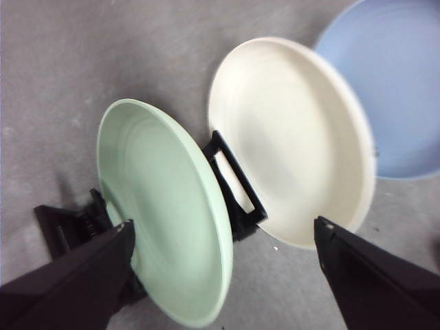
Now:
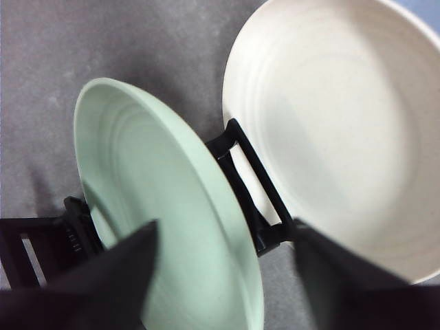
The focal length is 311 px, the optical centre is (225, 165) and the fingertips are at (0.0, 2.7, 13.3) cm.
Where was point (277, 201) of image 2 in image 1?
[252, 194]
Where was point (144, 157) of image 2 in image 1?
[151, 157]
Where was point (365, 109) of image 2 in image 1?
[307, 121]
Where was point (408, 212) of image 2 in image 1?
[338, 193]
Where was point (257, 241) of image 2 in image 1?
[237, 227]
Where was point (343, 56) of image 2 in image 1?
[290, 84]
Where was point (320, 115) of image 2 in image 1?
[278, 127]
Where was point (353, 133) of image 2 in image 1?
[300, 139]
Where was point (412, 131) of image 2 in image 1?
[335, 135]
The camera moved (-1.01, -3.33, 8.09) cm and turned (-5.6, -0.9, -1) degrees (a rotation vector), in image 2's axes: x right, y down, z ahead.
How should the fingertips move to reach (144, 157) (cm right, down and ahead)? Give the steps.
In image 1: (151, 157)
Lens distortion: small
Without the rotation = (151, 157) rotated by (5.6, 0.9, 1) degrees = (156, 125)
Shift in y = 125 - 157 = -32 px
Pixels from centre = 125 - 165 = -40 px
Depth = (focal length * move down - pixels from centre * move ahead) / shift = (311 * (-3.33) - (-40) * 8.09) / (-32) = (-1035.63 - (-323.6)) / (-32) = -712.03 / (-32) = 22.3 cm
Right of the camera = (x - centre x) * depth / focal length = (144 - 225) * 22.3 / 311 = -5.8 cm
Down from the camera = (y - centre y) * depth / focal length = (157 - 165) * 22.3 / 311 = -0.6 cm
From the fingertips = (right, down, depth) - fingertips = (-5.8, -0.6, 22.3) - (0.0, 2.7, 13.3) = (-5.8, -3.3, 9.0) cm
Would the fingertips close on that exact spot? no
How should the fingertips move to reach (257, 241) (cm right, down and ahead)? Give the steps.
In image 1: (237, 227)
Lens distortion: small
Without the rotation = (237, 227) rotated by (5.6, 0.9, 1) degrees = (241, 196)
Shift in y = 196 - 241 = -45 px
Pixels from centre = 196 - 165 = 31 px
Depth = (focal length * move down - pixels from centre * move ahead) / shift = (311 * (-3.33) - 31 * 8.09) / (-45) = (-1035.63 - 250.79) / (-45) = -1286.42 / (-45) = 28.6 cm
Right of the camera = (x - centre x) * depth / focal length = (257 - 225) * 28.6 / 311 = 2.9 cm
Down from the camera = (y - centre y) * depth / focal length = (241 - 165) * 28.6 / 311 = 7.0 cm
From the fingertips = (right, down, depth) - fingertips = (2.9, 7.0, 28.6) - (0.0, 2.7, 13.3) = (2.9, 4.3, 15.3) cm
Would the fingertips close on that exact spot? no
